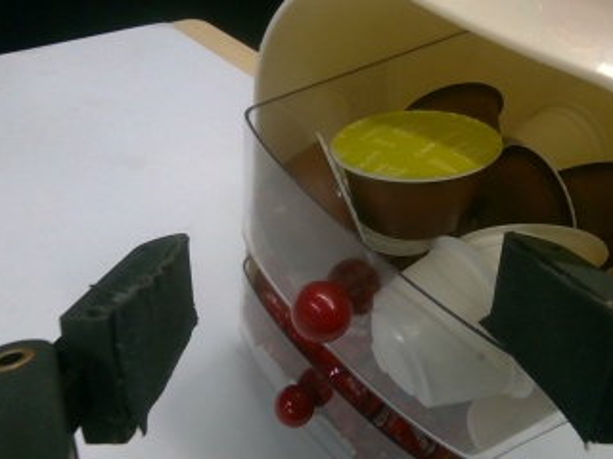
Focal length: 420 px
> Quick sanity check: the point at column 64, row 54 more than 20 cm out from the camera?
yes
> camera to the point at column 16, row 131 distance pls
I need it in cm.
approx. 35.4 cm
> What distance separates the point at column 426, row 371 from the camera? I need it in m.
approx. 0.118 m
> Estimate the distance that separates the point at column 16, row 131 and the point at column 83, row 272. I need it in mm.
approx. 174 mm
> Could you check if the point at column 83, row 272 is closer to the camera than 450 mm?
yes
